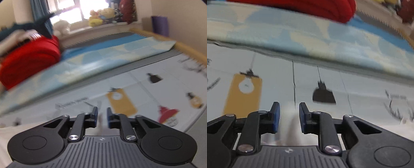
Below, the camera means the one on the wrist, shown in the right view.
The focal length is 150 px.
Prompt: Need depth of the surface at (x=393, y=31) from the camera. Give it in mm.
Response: around 1083 millimetres

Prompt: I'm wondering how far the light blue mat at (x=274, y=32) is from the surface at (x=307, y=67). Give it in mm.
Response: around 150 millimetres

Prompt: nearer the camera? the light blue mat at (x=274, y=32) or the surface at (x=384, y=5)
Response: the light blue mat at (x=274, y=32)

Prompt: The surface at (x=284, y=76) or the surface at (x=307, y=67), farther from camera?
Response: the surface at (x=307, y=67)

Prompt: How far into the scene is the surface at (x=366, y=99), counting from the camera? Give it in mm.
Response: around 381 millimetres

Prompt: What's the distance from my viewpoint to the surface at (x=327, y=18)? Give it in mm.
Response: around 607 millimetres

